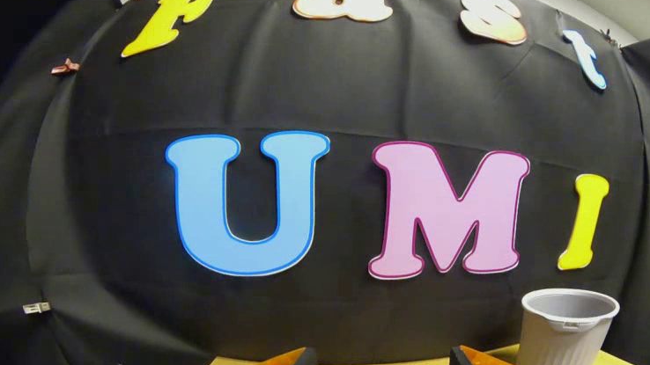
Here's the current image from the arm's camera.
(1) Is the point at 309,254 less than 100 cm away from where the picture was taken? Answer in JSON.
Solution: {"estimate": true}
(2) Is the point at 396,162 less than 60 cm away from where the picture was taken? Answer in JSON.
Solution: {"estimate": true}
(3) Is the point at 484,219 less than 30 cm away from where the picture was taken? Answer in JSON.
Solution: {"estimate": false}
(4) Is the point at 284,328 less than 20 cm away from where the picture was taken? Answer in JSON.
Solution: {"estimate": false}
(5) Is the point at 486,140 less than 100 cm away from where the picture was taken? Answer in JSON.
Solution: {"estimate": true}
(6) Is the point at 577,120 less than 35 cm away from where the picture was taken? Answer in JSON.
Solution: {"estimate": false}
